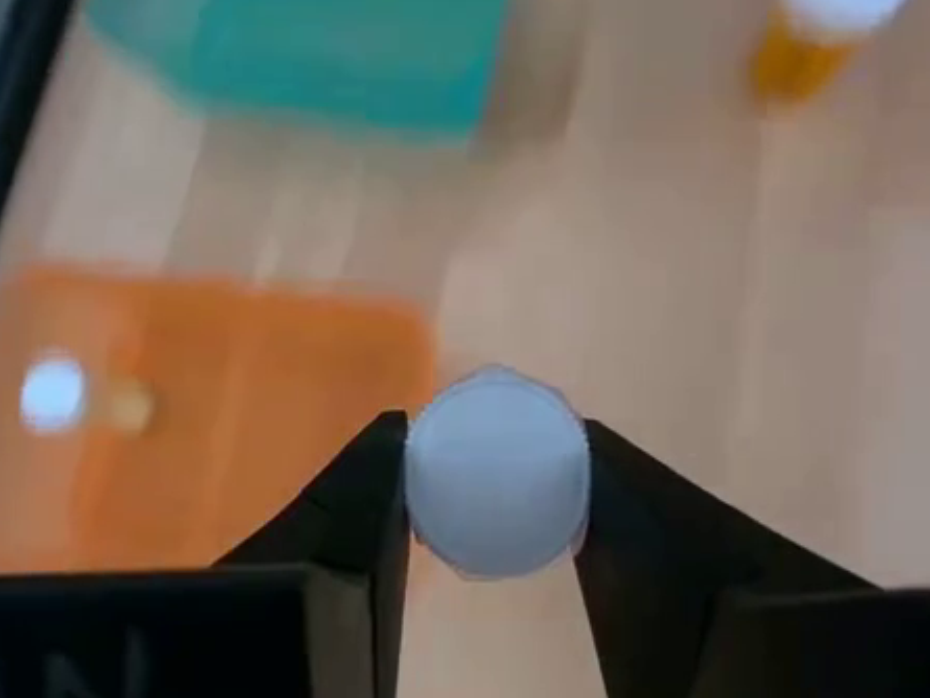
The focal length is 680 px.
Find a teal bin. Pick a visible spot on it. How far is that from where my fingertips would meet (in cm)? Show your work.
Where the fingertips would meet: pixel (501, 453), depth ≈ 11.0 cm
Teal bin: pixel (333, 36), depth ≈ 34.9 cm
Forward = object depth − fingertip depth = 34.9 − 11.0 = 23.9 cm
Right of the fingertips ≈ -6.5 cm
Down from the fingertips ≈ -17.4 cm
Distance = √(forward² + right² + down²) = √(23.9² + (-6.5)² + (-17.4)²) = 30.3 cm
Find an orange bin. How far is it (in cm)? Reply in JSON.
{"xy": [272, 368], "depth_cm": 31.7}
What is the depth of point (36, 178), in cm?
35.1
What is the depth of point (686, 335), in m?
0.300
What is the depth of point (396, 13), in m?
0.349
